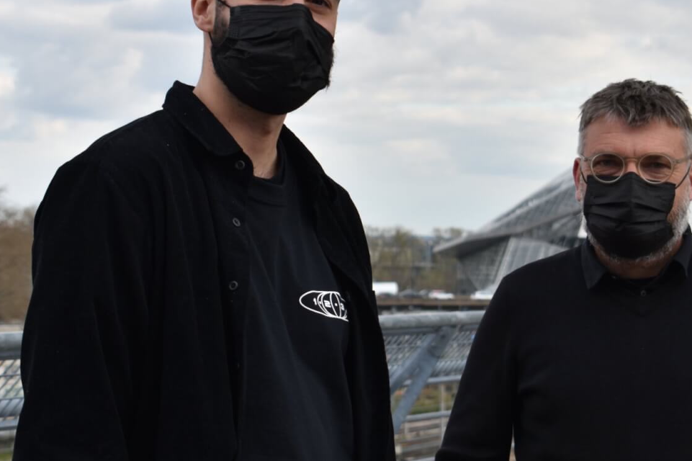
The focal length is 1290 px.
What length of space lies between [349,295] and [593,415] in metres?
0.57

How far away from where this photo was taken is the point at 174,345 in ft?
6.87

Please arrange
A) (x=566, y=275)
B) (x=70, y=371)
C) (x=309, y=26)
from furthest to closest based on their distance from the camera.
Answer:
1. (x=566, y=275)
2. (x=309, y=26)
3. (x=70, y=371)

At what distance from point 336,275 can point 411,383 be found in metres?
4.89

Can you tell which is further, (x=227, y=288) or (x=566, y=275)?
(x=566, y=275)

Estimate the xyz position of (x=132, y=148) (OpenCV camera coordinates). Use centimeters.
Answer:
(-35, -14, 216)

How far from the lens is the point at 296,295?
2392mm

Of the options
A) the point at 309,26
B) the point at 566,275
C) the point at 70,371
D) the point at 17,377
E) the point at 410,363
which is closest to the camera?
the point at 70,371

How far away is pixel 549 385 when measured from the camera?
269cm

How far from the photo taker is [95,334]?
2.00 metres

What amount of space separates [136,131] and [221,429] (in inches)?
20.7

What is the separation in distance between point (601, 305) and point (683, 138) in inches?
16.2

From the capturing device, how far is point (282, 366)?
228 cm

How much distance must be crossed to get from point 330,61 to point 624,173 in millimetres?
711

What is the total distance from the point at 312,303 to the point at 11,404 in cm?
310

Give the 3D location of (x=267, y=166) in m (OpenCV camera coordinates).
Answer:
(-0.15, -0.12, 2.47)

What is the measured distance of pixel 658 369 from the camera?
2.63 metres

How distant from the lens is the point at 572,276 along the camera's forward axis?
9.20 feet

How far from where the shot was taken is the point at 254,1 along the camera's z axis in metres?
2.37

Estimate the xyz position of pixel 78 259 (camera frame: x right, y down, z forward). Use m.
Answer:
(-0.41, 0.04, 2.03)

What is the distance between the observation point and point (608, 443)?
2625 millimetres

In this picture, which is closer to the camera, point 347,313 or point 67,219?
point 67,219
